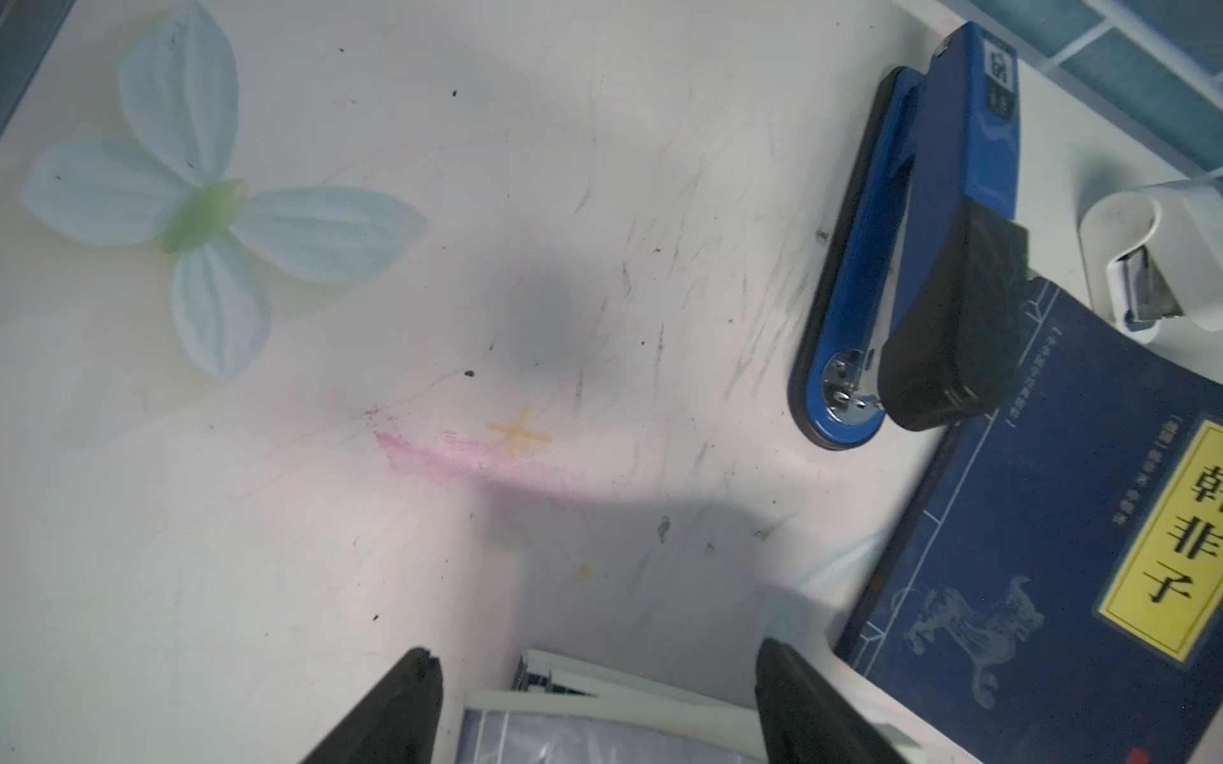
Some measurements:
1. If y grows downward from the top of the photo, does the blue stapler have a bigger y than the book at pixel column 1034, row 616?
No.
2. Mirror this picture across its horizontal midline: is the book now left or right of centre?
Right.
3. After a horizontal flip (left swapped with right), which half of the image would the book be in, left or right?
Left.
